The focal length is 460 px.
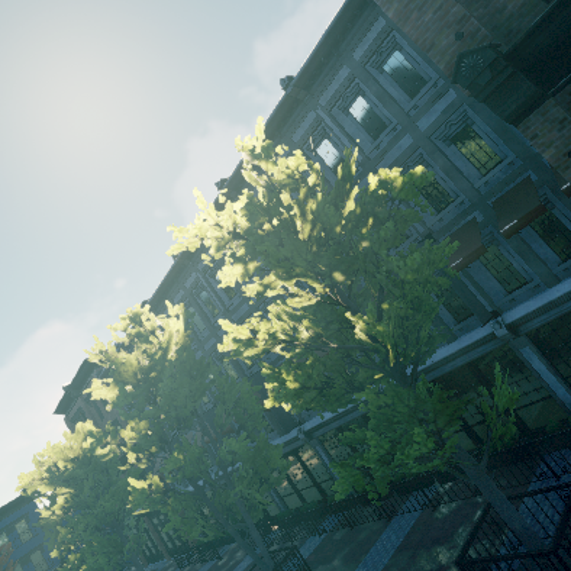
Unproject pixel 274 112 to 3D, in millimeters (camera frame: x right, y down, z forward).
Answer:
(-475, -6021, 16033)

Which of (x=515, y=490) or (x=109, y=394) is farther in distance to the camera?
(x=109, y=394)

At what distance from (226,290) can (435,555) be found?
42.7 feet

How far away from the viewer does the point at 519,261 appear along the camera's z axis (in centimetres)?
1368

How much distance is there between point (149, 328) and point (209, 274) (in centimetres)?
618

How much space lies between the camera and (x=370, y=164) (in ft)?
49.8

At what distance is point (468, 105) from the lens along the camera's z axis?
1300 centimetres

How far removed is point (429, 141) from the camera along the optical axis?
13.9 meters

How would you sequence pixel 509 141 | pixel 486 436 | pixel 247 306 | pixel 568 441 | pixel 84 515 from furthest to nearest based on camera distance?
pixel 84 515, pixel 247 306, pixel 486 436, pixel 568 441, pixel 509 141

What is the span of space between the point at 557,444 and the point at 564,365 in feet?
7.09

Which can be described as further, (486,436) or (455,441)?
(486,436)

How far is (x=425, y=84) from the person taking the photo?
13665 millimetres

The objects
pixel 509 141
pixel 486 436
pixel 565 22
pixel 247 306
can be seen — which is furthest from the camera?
pixel 247 306

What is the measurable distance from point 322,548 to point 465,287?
36.4ft

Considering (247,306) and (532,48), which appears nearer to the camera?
(532,48)

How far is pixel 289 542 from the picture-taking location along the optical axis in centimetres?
2077

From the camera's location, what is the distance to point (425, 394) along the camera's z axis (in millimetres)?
11558

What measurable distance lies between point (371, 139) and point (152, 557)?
117 ft

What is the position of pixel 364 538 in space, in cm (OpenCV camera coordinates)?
(254, 856, 1636)

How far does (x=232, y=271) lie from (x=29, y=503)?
44.3 m

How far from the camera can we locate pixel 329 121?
15.6 m

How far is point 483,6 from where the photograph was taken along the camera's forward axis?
28.3 ft

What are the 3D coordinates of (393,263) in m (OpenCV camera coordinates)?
(1.82, -0.41, 8.40)
